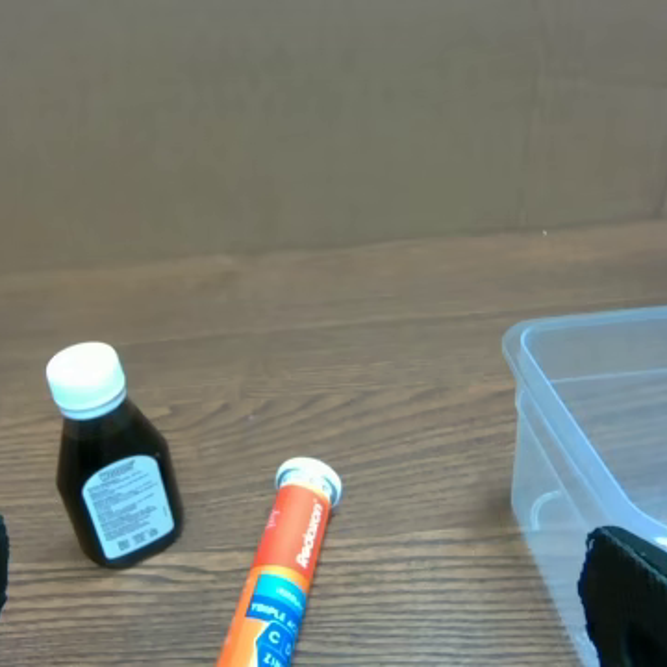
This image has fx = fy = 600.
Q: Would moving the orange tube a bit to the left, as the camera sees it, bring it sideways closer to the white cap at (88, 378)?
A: yes
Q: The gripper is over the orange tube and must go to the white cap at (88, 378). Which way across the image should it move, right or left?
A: left
